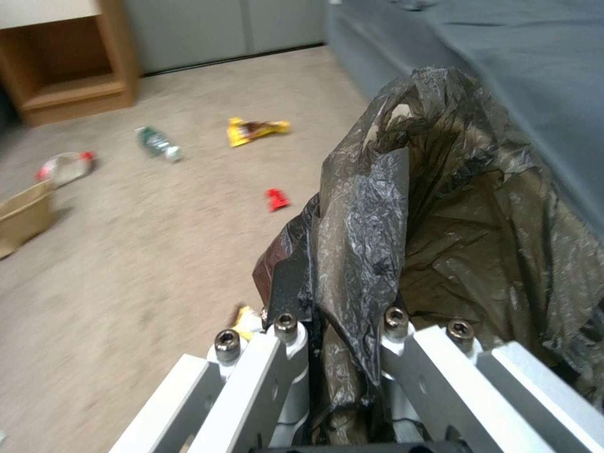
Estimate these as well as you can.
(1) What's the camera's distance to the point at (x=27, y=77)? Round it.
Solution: 115 centimeters.
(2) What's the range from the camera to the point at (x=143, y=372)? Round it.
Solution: 54 centimeters.
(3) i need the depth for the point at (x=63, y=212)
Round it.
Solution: 83 centimeters.
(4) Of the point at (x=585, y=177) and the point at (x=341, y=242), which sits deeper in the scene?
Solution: The point at (x=585, y=177).
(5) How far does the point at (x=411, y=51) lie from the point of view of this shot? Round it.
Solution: 70 centimeters.
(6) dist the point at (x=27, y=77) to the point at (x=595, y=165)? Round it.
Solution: 165 centimeters.
